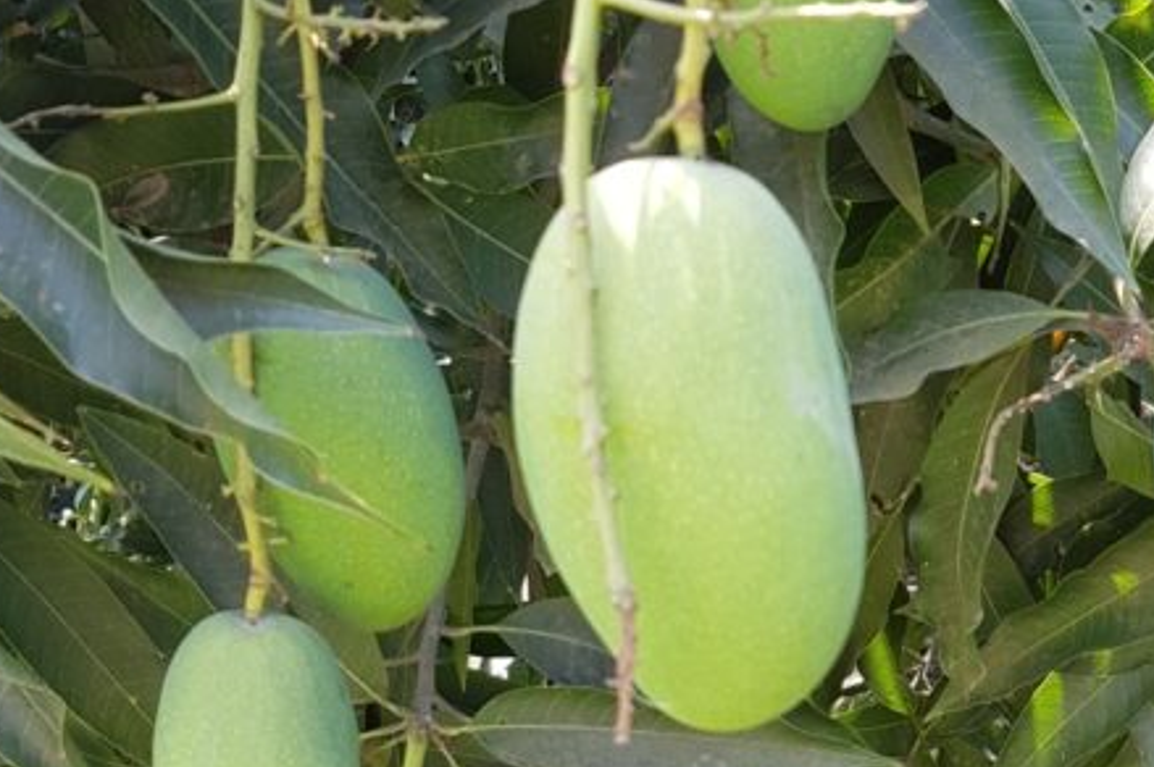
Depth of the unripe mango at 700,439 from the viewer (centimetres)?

around 63.1 cm

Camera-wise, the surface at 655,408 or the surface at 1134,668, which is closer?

the surface at 655,408

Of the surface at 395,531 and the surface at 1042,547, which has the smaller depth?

the surface at 395,531

